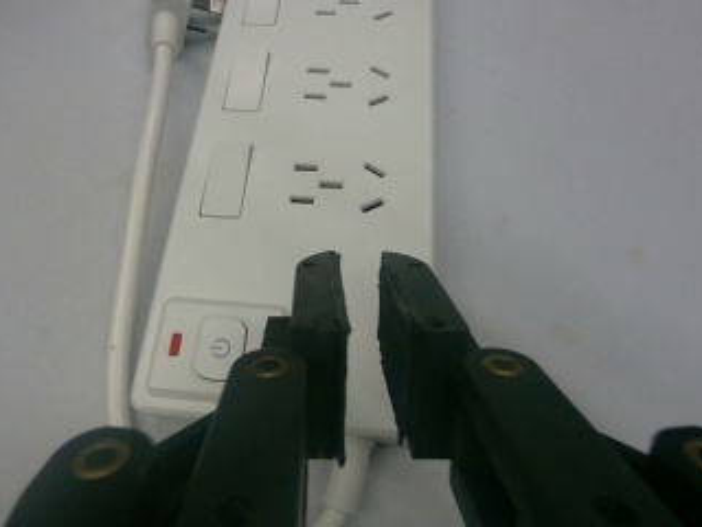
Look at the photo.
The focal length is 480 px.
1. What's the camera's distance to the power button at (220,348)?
Approx. 5.4 in
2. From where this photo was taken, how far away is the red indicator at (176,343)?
Approx. 5.4 in
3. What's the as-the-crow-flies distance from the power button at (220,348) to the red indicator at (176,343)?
Approx. 0.5 in
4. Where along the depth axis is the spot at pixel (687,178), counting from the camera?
Approx. 7.7 in
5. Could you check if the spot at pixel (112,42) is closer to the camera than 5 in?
No
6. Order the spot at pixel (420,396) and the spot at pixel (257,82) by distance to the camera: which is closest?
The spot at pixel (420,396)
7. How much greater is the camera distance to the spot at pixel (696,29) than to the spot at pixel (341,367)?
Approx. 5.9 in
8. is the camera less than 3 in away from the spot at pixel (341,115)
No
